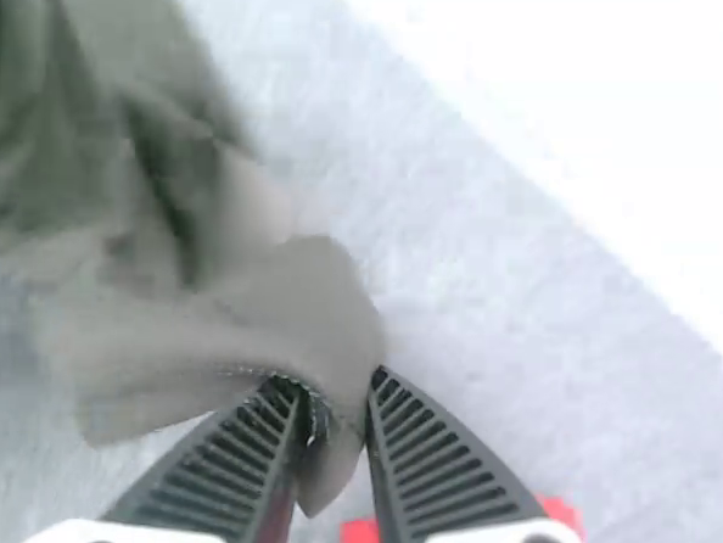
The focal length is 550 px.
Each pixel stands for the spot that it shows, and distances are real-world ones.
Next, the distance between the point at x=164, y=164 and the point at x=713, y=481. No need to be exact.
approx. 48 cm
Next, the distance between the point at x=438, y=130 and the point at x=656, y=346. No need to be exact.
approx. 26 cm
Next, the distance between the point at x=493, y=139 and the point at x=704, y=169. No need to be exact.
approx. 16 cm
distance camera the point at x=438, y=130
No need to be exact.
approx. 44 cm
Give me the range from the camera to the point at x=704, y=169. No need to be exact.
approx. 42 cm
whats closer to the camera the point at x=656, y=346 or the point at x=556, y=488
the point at x=556, y=488
